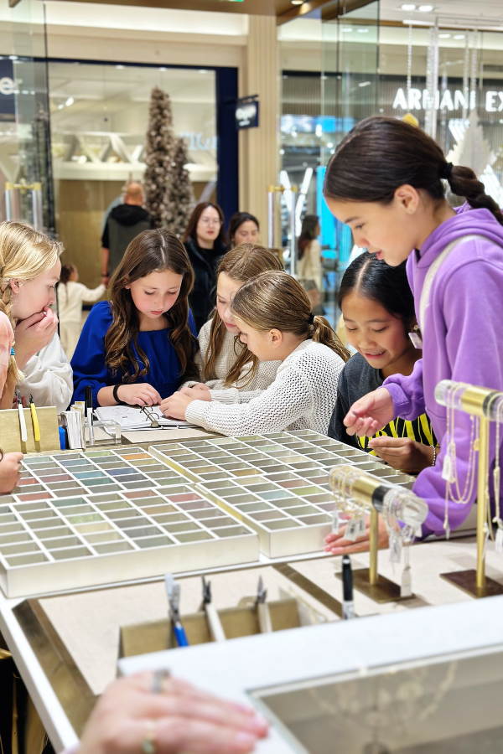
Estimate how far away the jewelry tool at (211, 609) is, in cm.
100.2
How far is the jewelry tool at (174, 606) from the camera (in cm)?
101.1
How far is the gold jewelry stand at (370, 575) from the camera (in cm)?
119.7
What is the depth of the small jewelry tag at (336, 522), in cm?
132.1
